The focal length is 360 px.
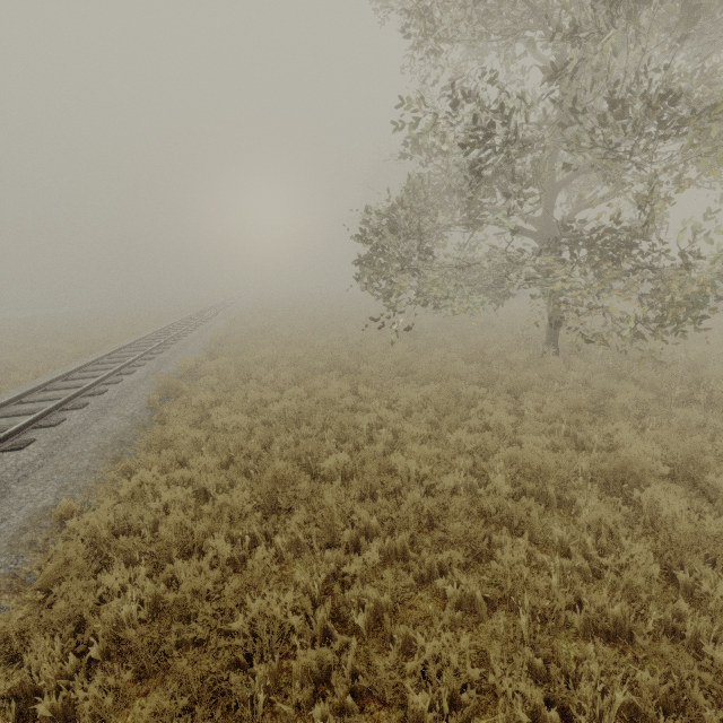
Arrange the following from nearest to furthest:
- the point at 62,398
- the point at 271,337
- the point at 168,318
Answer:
the point at 62,398 < the point at 271,337 < the point at 168,318

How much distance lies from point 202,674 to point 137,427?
6393mm

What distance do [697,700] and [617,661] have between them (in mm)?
510

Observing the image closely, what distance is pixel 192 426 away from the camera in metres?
8.52

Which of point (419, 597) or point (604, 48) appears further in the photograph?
point (604, 48)

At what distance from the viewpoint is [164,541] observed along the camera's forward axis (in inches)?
172

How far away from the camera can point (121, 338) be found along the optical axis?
20.3 m

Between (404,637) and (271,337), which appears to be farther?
(271,337)

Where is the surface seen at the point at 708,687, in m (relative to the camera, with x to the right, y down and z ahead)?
(2.63, 2.46, 2.73)

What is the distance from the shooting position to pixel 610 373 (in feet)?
32.7

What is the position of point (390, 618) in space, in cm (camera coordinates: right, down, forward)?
(31, 275, 387)

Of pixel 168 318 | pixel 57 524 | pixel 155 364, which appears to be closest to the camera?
pixel 57 524

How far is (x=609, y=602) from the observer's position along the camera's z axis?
3668 millimetres

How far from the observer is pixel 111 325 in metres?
27.2

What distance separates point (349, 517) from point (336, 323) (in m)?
18.0

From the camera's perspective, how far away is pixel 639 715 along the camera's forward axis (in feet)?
9.44

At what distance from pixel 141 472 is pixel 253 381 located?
5409 mm

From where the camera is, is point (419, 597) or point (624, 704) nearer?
point (624, 704)

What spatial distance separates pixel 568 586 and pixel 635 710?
955 mm

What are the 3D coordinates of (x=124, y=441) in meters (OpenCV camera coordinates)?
(-4.93, 1.66, 7.53)

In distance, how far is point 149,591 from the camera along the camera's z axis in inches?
159

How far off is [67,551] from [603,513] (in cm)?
642
